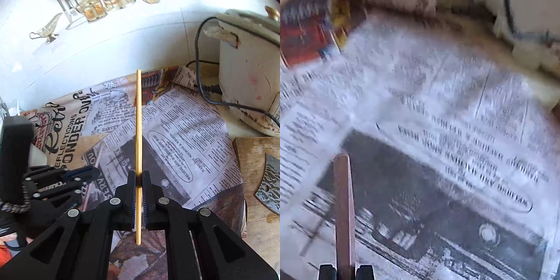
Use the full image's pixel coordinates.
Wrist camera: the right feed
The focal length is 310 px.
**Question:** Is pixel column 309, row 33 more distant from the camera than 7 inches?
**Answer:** yep

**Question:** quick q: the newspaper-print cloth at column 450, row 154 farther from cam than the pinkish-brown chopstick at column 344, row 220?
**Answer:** yep

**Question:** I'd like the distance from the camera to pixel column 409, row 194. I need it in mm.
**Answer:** Looks like 207 millimetres.

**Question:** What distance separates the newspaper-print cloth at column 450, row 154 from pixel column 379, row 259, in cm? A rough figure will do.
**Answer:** About 9 centimetres apart.

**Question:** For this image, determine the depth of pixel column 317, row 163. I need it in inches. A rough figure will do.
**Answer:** I'd estimate 8 inches.

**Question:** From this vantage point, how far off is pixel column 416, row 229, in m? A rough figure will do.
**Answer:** I'd estimate 0.19 metres.

